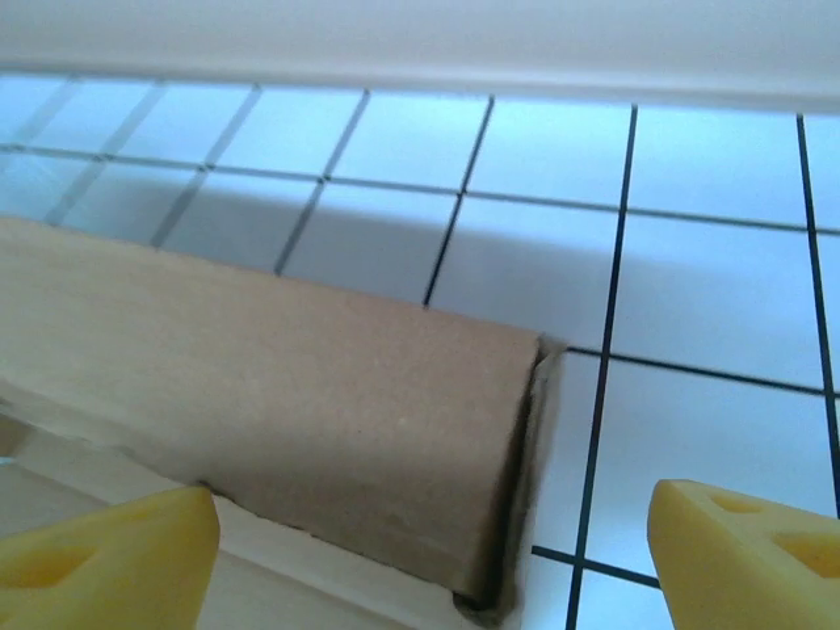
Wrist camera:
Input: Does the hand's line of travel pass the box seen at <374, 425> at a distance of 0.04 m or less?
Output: Yes.
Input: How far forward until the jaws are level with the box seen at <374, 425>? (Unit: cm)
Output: 1.1 cm.
